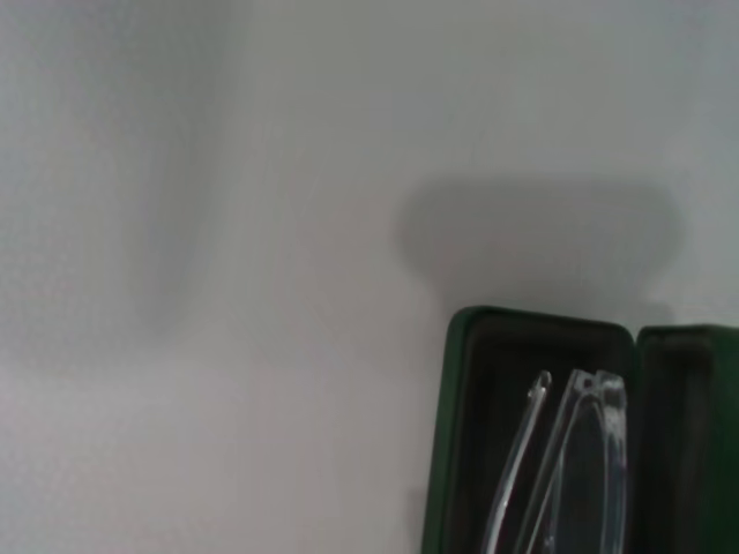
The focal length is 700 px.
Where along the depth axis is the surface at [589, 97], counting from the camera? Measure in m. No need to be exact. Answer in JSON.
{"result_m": 0.27}
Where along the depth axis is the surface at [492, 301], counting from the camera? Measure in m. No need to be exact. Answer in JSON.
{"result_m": 0.25}
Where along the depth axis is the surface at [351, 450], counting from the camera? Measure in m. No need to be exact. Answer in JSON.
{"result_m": 0.23}
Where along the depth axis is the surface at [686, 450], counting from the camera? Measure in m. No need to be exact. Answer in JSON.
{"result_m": 0.22}
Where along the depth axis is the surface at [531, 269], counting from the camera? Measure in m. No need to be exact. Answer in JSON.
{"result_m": 0.25}
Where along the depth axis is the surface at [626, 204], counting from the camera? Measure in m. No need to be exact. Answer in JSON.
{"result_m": 0.27}
